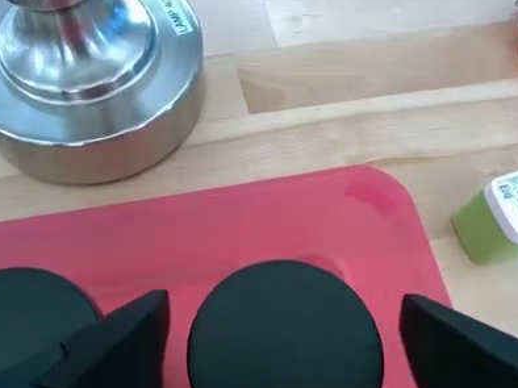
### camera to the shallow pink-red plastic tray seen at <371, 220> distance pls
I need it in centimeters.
17.5

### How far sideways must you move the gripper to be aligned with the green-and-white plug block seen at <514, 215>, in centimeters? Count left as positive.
-11.0

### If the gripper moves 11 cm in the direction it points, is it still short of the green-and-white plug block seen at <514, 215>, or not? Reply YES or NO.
NO

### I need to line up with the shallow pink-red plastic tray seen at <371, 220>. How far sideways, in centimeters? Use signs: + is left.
-4.2

